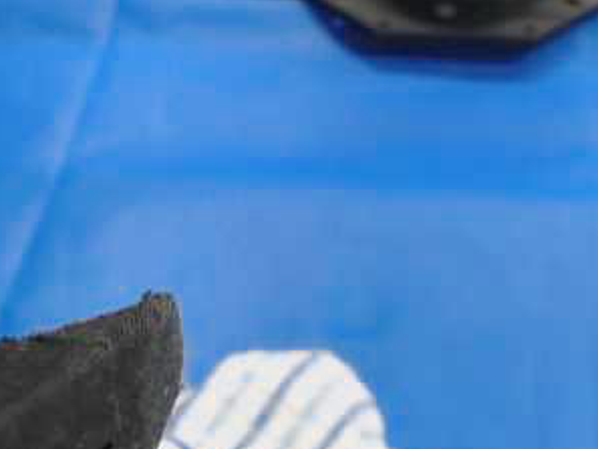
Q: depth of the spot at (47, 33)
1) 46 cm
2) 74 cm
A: 2
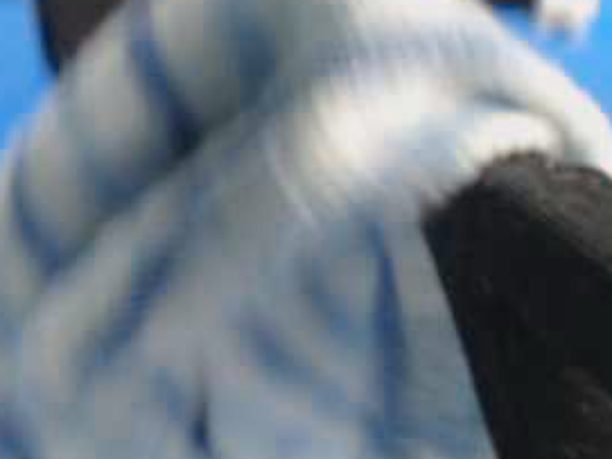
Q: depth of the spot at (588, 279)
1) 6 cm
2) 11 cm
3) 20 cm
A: 2
